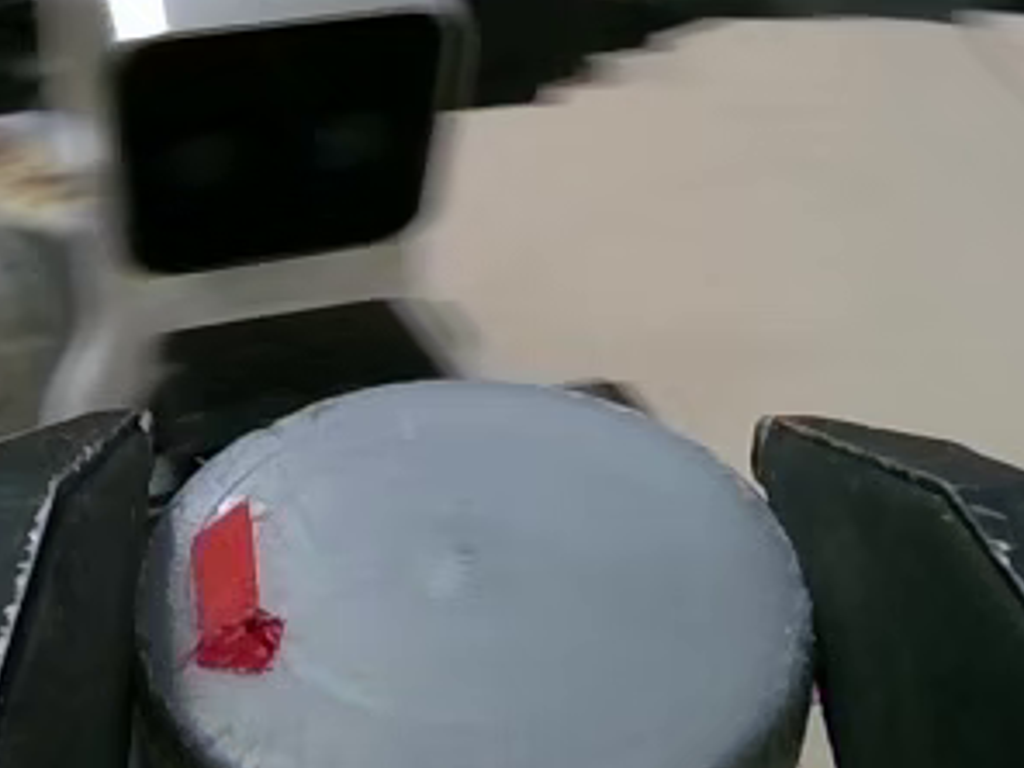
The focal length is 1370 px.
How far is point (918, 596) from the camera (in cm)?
7.8
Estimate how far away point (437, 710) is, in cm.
8.1
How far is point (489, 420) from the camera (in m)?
0.102
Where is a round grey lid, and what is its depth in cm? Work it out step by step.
Location: (513, 700)
Opposite edges: (143, 659), (807, 659)
Apparent size = 807 - 143 = 664 px
Actual size: about 4.1 cm
Depth = focal length * actual size / apparent size = 1370 * 4.1 / 664 = 8.5 cm
